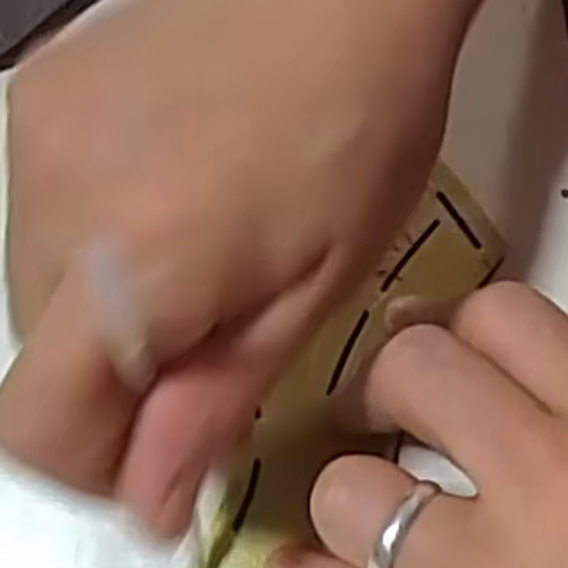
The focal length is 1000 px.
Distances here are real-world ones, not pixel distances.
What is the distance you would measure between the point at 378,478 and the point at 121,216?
0.071 m

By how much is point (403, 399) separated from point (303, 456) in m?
0.052

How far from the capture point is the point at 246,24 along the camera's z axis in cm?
17.7

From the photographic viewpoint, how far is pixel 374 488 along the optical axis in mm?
191

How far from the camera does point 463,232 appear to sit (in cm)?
26.1

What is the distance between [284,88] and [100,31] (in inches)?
1.63

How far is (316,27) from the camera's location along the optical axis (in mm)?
181

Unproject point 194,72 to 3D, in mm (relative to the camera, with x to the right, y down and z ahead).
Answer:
(-15, -36, 170)

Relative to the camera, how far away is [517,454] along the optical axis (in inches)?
7.31

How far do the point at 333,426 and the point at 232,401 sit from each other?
0.067m

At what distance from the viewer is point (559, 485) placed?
0.599 ft

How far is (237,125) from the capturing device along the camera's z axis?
0.546 ft

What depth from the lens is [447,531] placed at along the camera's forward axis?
0.184m

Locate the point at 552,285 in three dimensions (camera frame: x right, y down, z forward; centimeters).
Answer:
(7.2, 0.0, 26.2)

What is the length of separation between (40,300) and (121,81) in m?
0.040

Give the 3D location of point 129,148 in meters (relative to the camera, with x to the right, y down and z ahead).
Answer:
(-0.025, -0.022, 0.167)

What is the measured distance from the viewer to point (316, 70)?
0.574ft

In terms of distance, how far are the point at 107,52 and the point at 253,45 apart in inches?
1.03
